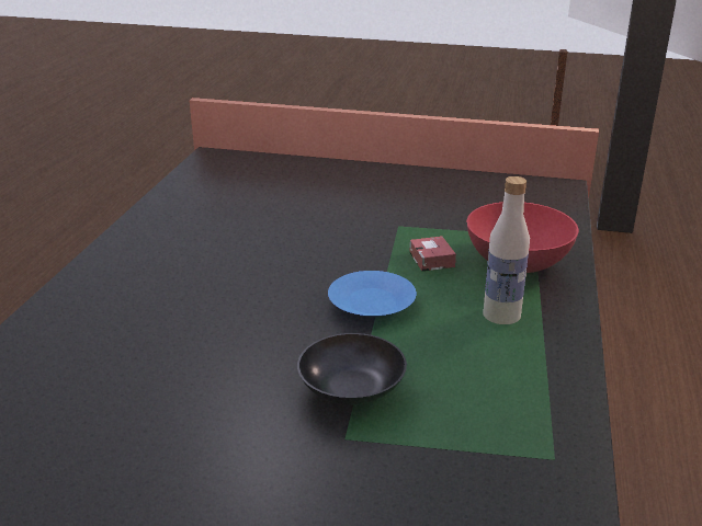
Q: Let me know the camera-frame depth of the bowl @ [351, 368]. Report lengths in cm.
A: 113.2
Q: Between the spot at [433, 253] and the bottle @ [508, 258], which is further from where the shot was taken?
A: spot at [433, 253]
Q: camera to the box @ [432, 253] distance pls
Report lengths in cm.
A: 138.6
